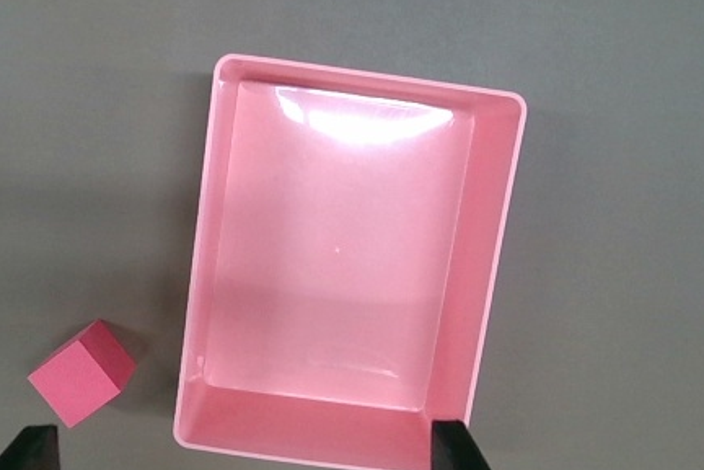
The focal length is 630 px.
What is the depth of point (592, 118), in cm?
57.6
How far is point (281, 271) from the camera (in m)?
0.598
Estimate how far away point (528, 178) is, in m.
0.585
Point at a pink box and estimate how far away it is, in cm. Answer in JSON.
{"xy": [85, 372], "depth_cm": 55.3}
